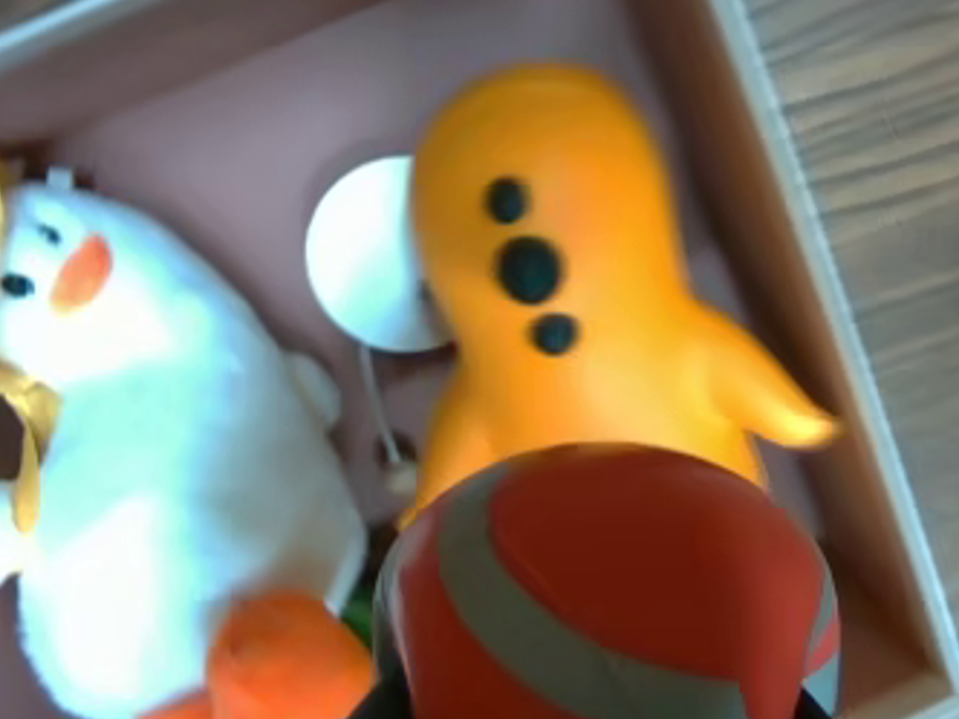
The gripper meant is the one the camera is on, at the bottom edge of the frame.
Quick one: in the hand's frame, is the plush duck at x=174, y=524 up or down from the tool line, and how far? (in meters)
Down 0.040 m.

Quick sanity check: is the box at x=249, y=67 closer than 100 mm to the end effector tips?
Nope.

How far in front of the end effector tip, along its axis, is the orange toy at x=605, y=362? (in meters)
0.108 m.

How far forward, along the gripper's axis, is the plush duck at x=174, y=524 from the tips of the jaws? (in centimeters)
9.2 cm.

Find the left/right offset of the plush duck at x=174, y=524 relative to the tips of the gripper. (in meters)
Left 0.089 m.

